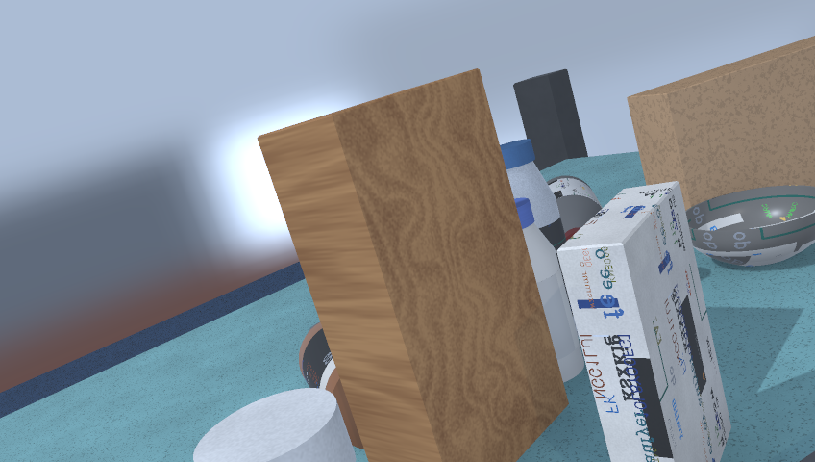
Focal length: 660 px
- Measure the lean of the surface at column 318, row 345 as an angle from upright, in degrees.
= 59
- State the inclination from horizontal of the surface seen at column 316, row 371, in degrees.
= 56
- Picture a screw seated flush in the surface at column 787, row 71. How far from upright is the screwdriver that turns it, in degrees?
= 90
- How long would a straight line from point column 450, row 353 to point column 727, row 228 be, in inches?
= 13
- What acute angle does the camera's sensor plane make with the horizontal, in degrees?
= 78
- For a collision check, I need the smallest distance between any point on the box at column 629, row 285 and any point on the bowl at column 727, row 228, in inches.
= 7
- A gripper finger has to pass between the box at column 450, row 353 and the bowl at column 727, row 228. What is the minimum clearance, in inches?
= 7
